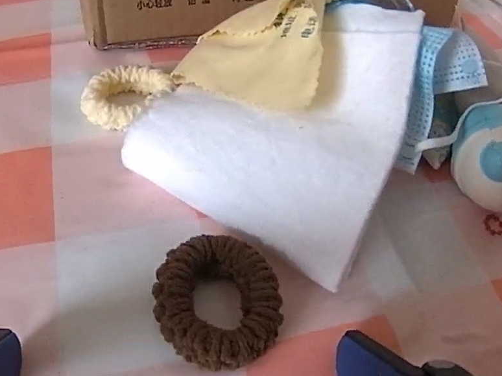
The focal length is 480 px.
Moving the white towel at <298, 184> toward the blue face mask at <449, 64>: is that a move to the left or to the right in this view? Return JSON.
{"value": "right"}
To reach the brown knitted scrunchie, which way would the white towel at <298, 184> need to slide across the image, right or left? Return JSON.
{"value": "left"}
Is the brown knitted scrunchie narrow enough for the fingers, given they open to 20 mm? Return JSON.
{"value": false}
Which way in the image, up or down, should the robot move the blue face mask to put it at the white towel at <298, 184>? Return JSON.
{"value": "down"}
